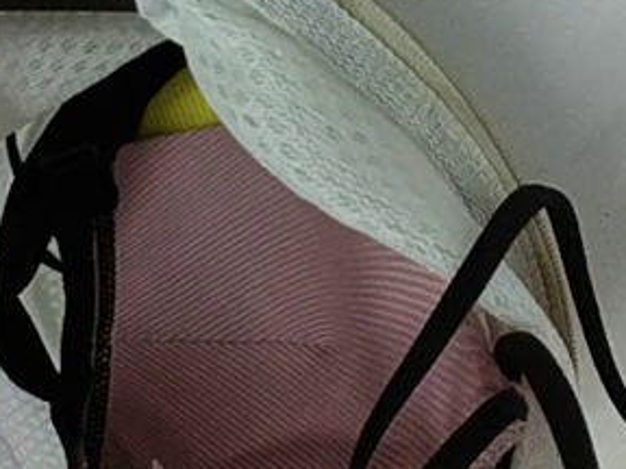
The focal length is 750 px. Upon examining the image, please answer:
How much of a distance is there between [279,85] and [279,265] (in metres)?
0.074

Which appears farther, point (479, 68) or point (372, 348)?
point (479, 68)

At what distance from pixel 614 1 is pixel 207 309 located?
0.522ft

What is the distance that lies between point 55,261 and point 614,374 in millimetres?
168

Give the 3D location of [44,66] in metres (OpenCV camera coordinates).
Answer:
(-0.053, -0.032, 0.137)

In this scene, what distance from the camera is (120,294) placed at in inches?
8.06

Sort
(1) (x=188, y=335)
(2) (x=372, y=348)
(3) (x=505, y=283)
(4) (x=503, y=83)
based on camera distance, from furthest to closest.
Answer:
(4) (x=503, y=83)
(1) (x=188, y=335)
(2) (x=372, y=348)
(3) (x=505, y=283)

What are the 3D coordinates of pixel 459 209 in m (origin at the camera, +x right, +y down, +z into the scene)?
(0.024, -0.004, 0.119)

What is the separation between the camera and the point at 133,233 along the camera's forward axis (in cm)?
20.3

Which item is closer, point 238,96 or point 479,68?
point 238,96

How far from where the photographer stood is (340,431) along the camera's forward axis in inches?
6.98

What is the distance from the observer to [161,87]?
0.191m

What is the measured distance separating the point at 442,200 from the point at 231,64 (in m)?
0.041

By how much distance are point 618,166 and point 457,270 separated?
0.129 meters

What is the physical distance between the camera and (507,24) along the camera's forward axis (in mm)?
230

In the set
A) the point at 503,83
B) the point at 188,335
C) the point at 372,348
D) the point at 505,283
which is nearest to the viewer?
the point at 505,283

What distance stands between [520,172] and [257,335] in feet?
0.314

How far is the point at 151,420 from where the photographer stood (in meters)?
0.196

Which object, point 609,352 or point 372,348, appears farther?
point 609,352

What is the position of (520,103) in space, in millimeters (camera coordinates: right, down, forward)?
(65, -41, 226)

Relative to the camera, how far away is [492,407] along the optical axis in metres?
0.116

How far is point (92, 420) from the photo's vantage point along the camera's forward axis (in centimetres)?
19.7

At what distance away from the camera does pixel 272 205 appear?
0.183m
